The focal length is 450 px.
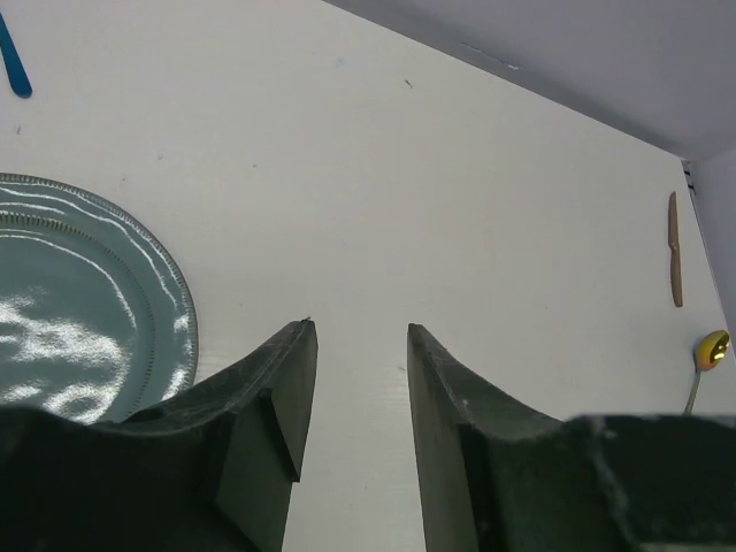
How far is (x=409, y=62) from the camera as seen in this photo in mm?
524

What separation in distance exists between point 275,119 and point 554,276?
360mm

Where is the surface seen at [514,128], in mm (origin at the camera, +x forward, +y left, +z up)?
(581, -184, 197)

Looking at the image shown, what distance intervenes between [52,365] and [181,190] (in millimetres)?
154

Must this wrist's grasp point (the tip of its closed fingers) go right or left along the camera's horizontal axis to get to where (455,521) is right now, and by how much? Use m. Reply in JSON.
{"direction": "right", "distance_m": 0.018}

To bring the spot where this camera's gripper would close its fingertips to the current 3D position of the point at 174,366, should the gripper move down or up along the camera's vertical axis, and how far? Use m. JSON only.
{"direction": "down", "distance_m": 0.043}

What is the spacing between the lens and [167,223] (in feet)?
1.126

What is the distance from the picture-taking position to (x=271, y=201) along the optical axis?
39.0 cm

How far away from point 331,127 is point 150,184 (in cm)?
18.1

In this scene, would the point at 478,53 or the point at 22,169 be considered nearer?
the point at 22,169

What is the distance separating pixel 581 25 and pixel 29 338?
0.656m

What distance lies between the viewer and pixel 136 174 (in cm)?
34.3

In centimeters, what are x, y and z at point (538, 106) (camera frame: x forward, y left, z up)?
(62.3, -23.1, 24.2)

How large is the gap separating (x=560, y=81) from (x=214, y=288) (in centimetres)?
58.0

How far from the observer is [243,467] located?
0.243ft

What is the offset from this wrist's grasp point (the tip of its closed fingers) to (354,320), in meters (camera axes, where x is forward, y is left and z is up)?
(0.245, 0.011, -0.019)

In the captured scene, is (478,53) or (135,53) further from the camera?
(478,53)

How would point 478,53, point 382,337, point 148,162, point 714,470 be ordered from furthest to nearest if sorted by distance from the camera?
point 478,53, point 382,337, point 148,162, point 714,470

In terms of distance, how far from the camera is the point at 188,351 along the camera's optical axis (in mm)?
312

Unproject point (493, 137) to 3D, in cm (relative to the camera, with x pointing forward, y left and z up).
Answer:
(55.6, -15.0, 17.7)

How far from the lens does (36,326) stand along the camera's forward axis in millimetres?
282

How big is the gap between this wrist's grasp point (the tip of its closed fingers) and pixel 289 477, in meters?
0.053

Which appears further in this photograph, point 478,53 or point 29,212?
point 478,53

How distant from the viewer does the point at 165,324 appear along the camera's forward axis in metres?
0.312

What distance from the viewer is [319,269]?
0.392 meters

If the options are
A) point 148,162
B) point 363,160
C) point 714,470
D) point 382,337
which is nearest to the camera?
point 714,470

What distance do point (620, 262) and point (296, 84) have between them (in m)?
0.477
